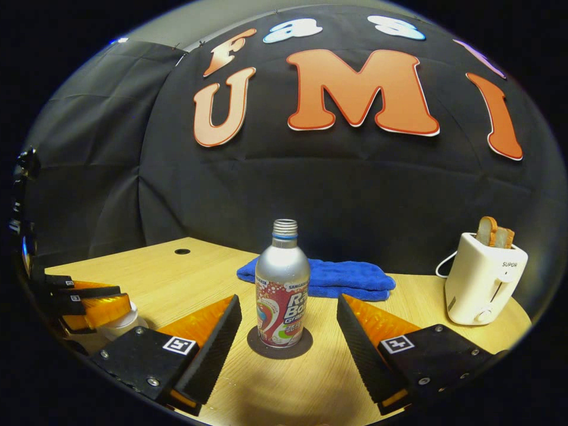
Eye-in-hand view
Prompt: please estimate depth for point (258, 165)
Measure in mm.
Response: Somewhere near 522 millimetres.

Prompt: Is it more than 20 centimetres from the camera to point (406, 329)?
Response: nope

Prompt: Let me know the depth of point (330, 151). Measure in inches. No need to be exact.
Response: 17 inches from the camera.

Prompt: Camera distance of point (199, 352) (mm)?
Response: 62 millimetres.

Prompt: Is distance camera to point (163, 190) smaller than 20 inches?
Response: nope

